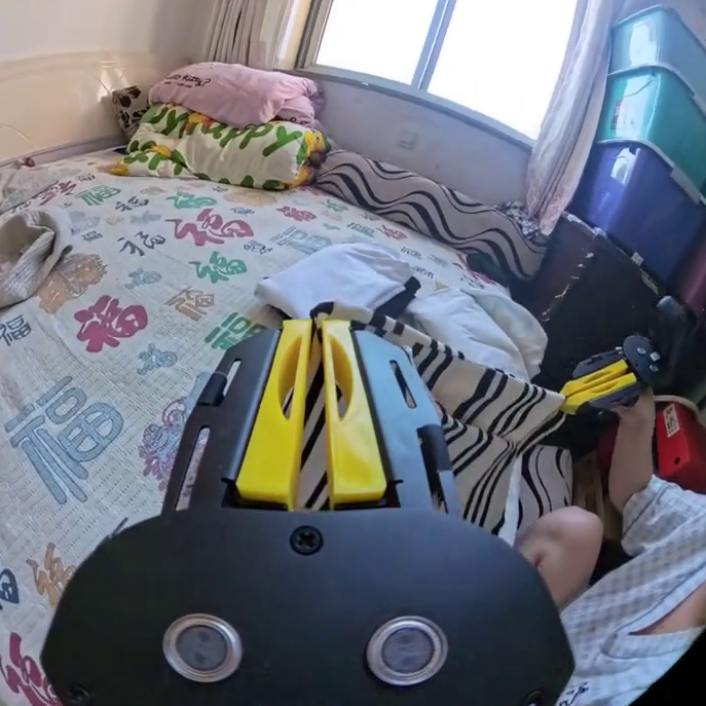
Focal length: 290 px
Depth estimate for the point at x=411, y=84, please. [inches] Just the number.
46.1
camera to the point at x=383, y=550 distance pls
[inches] Just the number.
2.0
Quick one: the point at x=467, y=203 or the point at x=274, y=543, which is farther out from the camera?
point at x=467, y=203
For this image, determine the depth of the point at x=486, y=165. [inches] Just the number.
46.8
Based on this photo, what's the distance between the point at x=411, y=84 and the point at x=236, y=123? [inches] Just the number.
40.5
